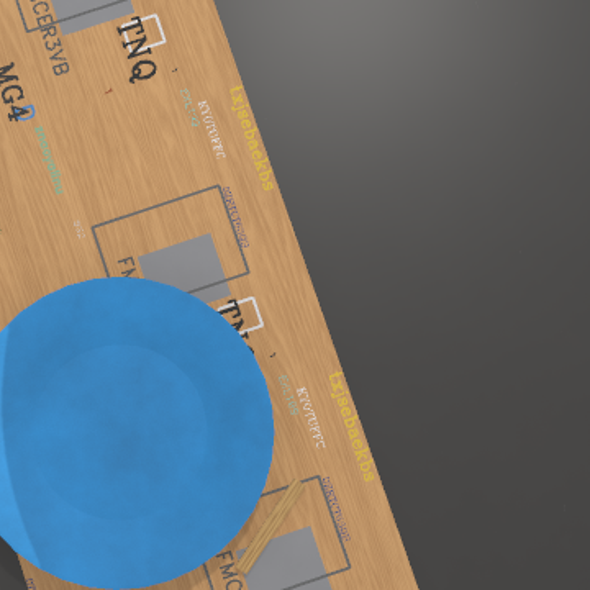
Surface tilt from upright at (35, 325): 65°
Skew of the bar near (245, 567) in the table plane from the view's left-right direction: 56°
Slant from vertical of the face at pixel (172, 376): 89°
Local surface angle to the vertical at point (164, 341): 69°
